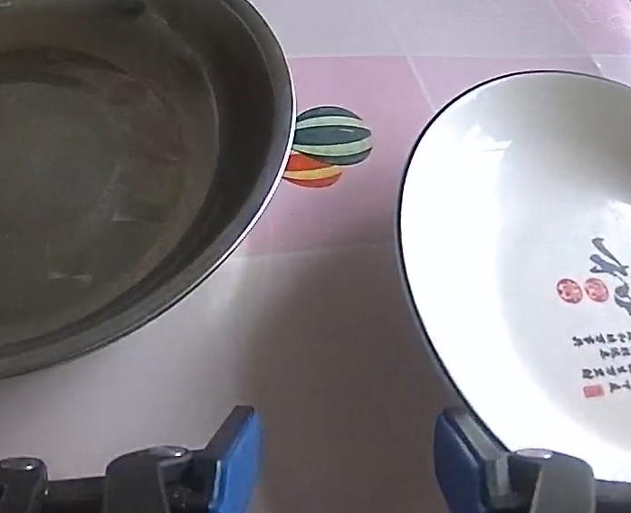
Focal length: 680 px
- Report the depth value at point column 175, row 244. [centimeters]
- About 20.4 centimeters from the camera.
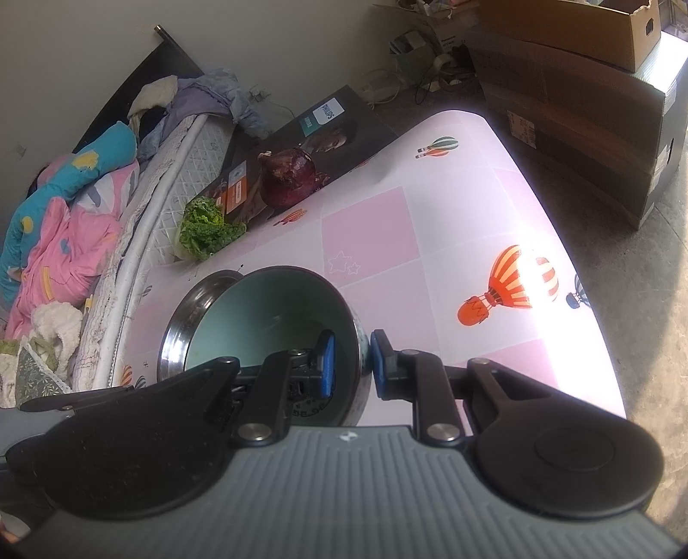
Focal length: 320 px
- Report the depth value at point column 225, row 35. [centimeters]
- About 117.0 centimeters from the camera.
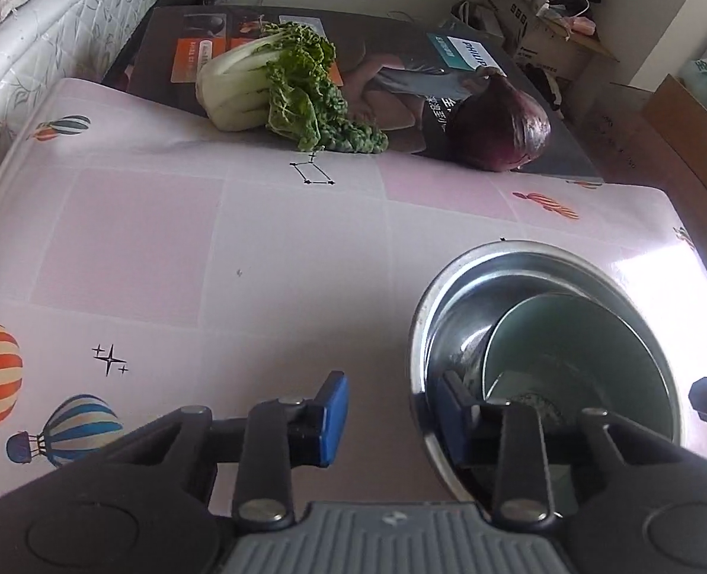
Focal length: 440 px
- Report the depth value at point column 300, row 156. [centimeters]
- About 30.6 centimeters from the camera.
